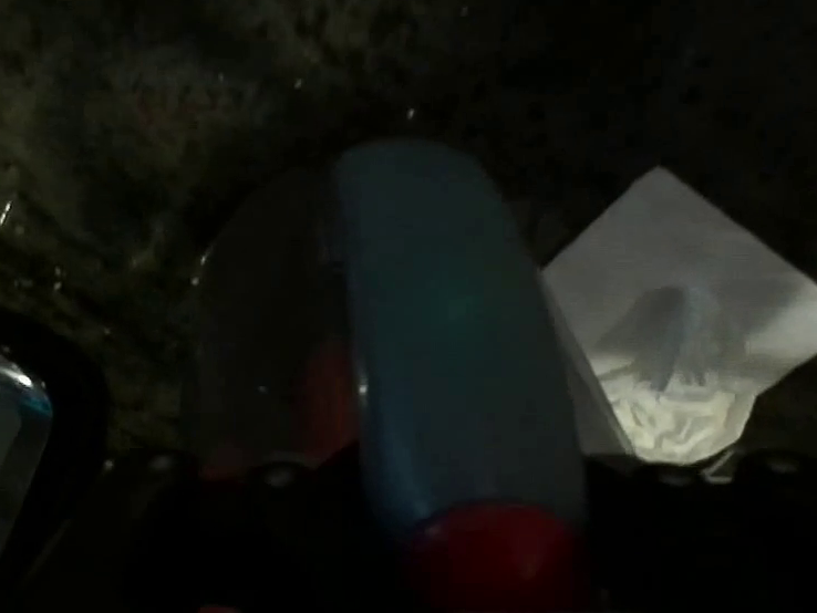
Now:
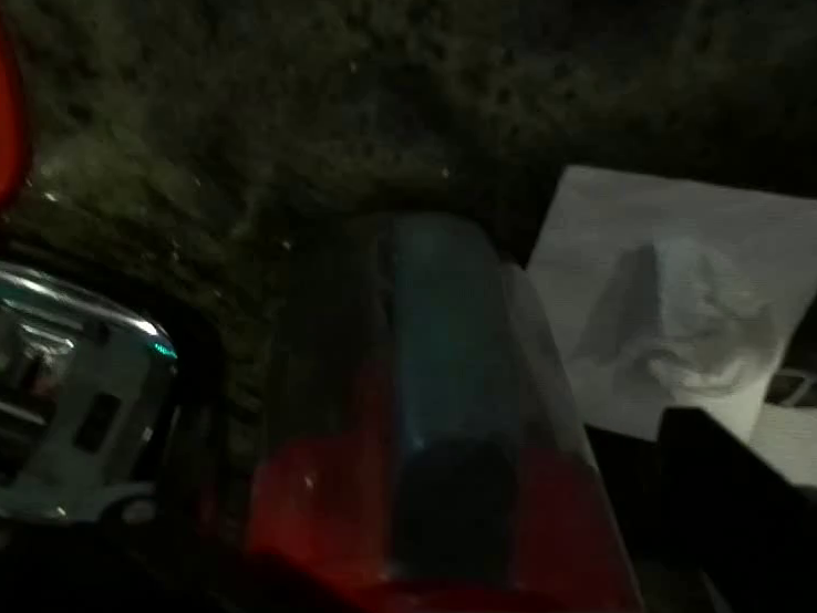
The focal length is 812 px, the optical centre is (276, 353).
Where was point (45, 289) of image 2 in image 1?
out of view
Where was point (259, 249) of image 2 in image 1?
[162, 286]
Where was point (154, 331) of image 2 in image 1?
[27, 381]
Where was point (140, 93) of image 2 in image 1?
[25, 86]
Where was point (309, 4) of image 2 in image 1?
[251, 1]
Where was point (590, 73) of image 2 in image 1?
[565, 120]
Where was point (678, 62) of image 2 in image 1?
[659, 118]
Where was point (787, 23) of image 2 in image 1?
[778, 88]
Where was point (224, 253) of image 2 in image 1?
[118, 288]
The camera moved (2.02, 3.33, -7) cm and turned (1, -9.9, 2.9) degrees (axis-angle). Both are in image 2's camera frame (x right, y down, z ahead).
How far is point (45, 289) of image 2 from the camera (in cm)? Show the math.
In image 1: out of view, so can't triangulate
Depth by eye: about 40.9 cm
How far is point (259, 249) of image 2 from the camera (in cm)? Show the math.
In image 1: (162, 286)
Lens distortion: small
Without the rotation = (162, 286) rotated by (-1, 9.9, -2.9) degrees = (300, 303)
Parallax in y = 303 - 249 = 54 px
Pixels from centre = 303 - 353 = -50 px
Depth = (focal length * move down - pixels from centre * move ahead) / parallax = (812 * 3.33 - (-50) * (-7)) / 54 = (2703.96 - 350) / 54 = 2353.96 / 54 = 43.6 cm
